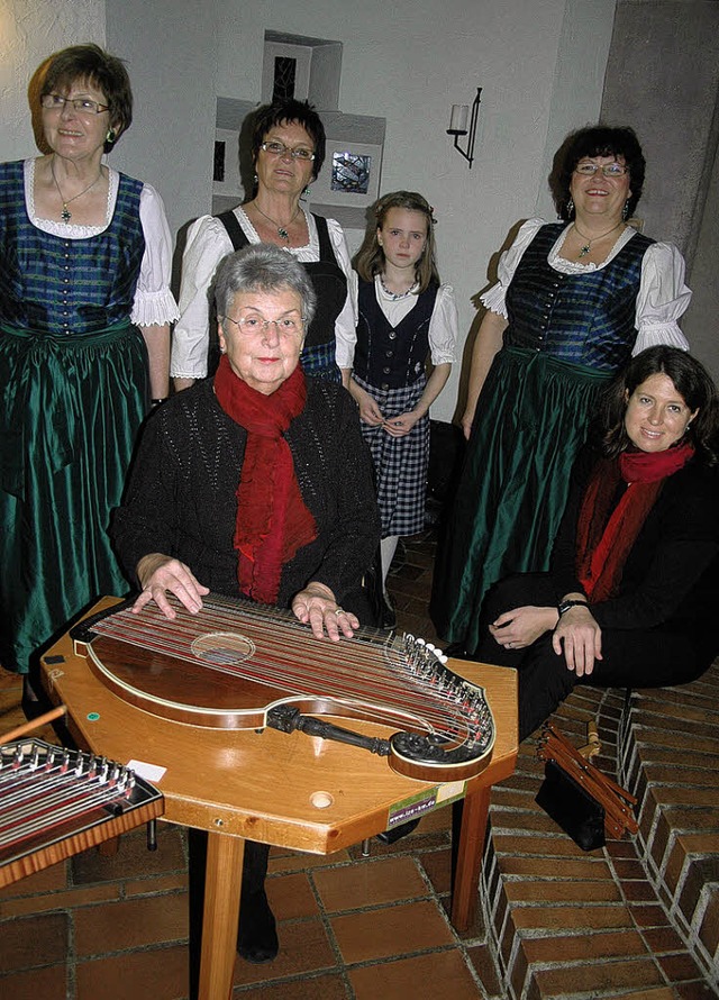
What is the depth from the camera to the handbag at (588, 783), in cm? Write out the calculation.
Edges: (545, 726), (635, 834)
Actual size parallel to the image plane: about 29.6 cm
Size in the image = sqrt((635 - 545)^2 + (834 - 726)^2) = 141 px
Focal length: about 850 px
Depth = focal length * actual size / size in the image = 850 * 29.6 / 141 = 178.4 cm
